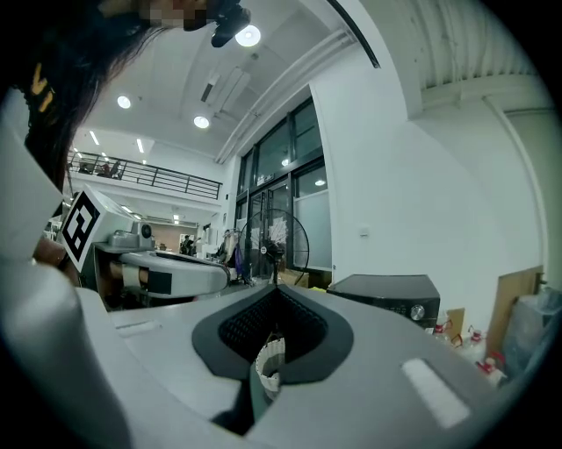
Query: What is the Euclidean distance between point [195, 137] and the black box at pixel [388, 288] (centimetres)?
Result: 643 centimetres.
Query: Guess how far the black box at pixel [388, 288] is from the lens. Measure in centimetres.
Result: 55 centimetres.
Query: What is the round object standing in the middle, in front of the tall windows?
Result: An electric fan
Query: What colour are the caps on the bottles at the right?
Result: Red
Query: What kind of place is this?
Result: It is a large indoor workspace with white walls, a high ceiling and an upper balcony.
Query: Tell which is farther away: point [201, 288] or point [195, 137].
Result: Point [195, 137].
